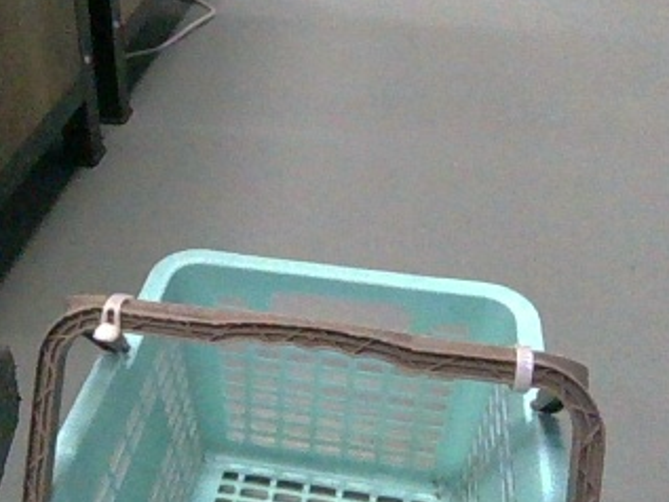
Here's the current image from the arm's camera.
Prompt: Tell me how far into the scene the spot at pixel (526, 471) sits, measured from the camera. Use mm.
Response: Roughly 510 mm

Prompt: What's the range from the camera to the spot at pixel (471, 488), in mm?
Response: Roughly 645 mm

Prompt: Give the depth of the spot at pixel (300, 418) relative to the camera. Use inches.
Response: Roughly 27.3 in

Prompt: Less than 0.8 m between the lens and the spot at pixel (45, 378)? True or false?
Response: True

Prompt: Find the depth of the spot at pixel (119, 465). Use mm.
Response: Roughly 535 mm

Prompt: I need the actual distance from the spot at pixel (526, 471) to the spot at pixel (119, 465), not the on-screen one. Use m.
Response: Roughly 0.249 m

